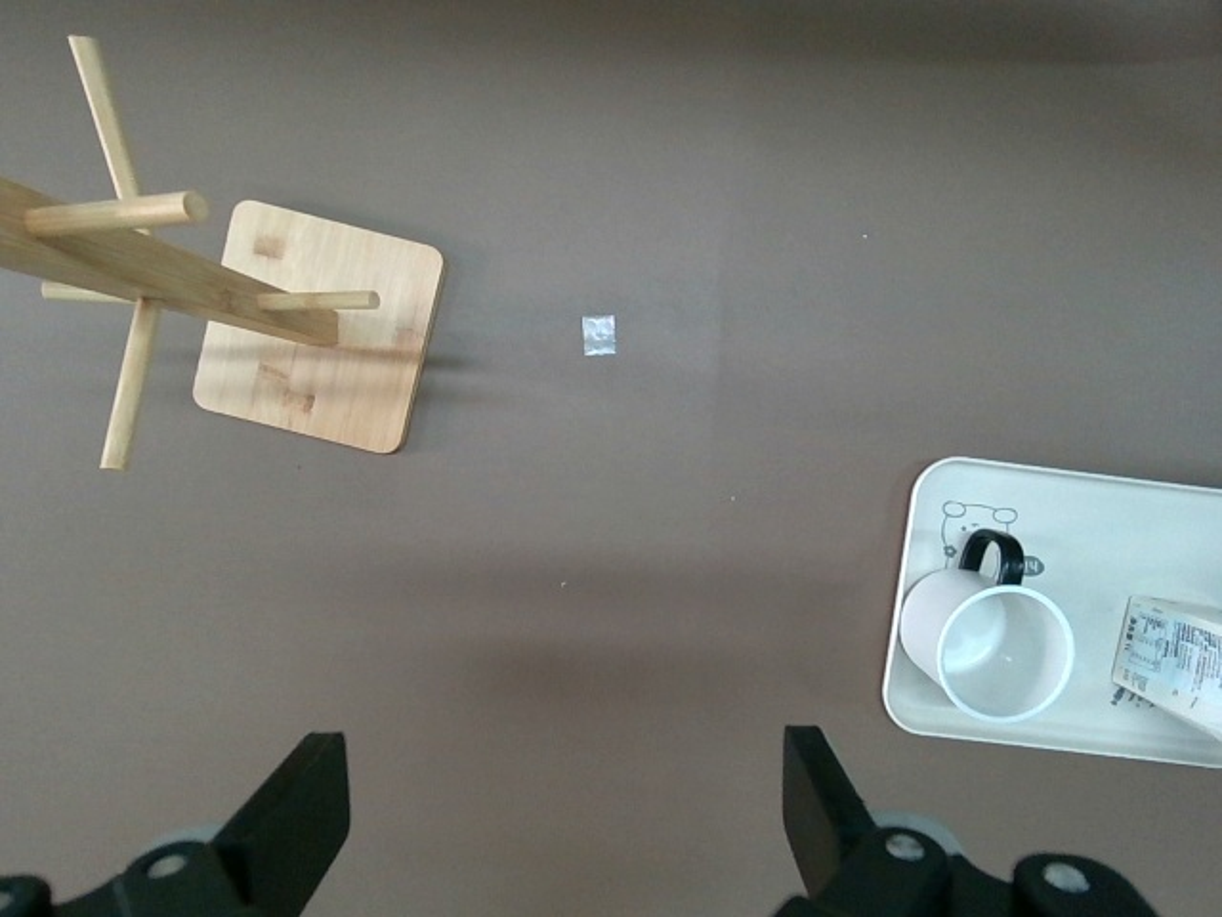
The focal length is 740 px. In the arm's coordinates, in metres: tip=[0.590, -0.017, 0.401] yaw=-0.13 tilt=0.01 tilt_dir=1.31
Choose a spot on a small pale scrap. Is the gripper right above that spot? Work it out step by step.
Small pale scrap: at (596, 325)
Spot straight below the gripper: (603, 508)
Gap right in the picture ≈ -0.002 m
Gap up in the picture ≈ 0.140 m
Picture right, in the arm's axes = (cos(yaw), sin(yaw)) = (cos(-0.13), sin(-0.13)) = (0.992, -0.130)
Picture up, in the arm's axes = (-sin(yaw), cos(yaw)) = (0.130, 0.992)
Move = gap right · picture right + gap up · picture up = -0.002 · (0.992, -0.130) + 0.140 · (0.130, 0.992) = (0.016, 0.139) m
New position = tip + move = (0.590, -0.017) + (0.016, 0.139) = (0.606, 0.122) m
Length of the move = √(0.016² + 0.139²) = 0.140 m
Lined up (within 0.02 m)? 0.140 ≥ 0.02, so no
